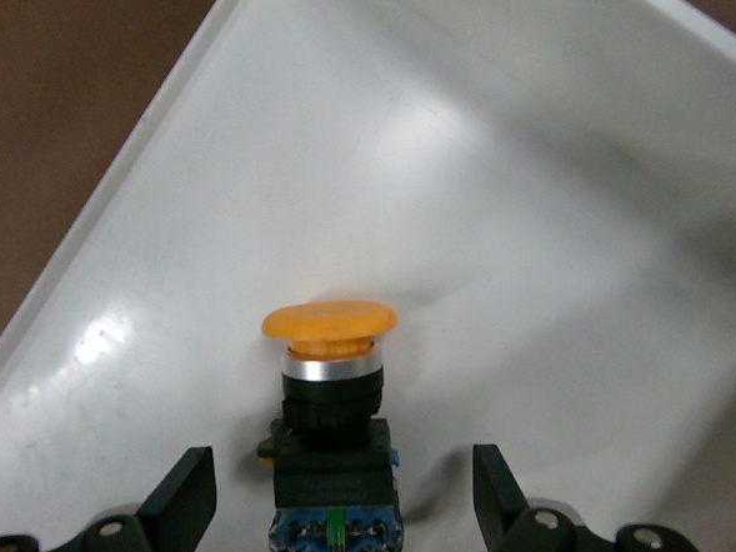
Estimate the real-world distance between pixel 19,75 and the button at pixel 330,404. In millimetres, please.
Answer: Close to 152 millimetres.
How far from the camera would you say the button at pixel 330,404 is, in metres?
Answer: About 0.127 metres from the camera.
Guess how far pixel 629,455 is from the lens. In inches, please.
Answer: It's 6.2 inches away.
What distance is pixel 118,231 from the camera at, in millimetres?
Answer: Roughly 157 millimetres from the viewpoint.
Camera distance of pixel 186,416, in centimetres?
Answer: About 16.1 centimetres from the camera.
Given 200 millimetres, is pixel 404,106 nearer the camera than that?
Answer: Yes.
